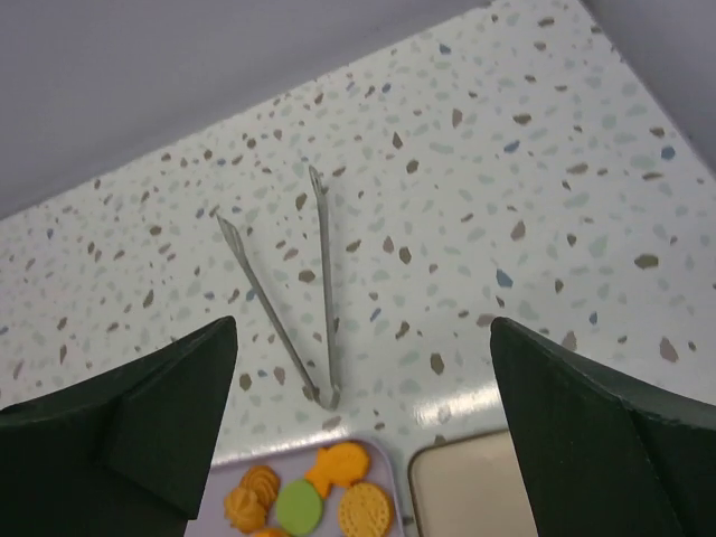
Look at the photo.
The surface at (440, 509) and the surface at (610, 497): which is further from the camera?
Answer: surface at (440, 509)
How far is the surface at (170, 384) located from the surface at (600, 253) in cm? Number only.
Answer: 40.5
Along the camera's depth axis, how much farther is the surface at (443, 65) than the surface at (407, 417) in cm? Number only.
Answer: 15.7
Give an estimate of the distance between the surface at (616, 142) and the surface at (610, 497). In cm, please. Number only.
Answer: 45.8
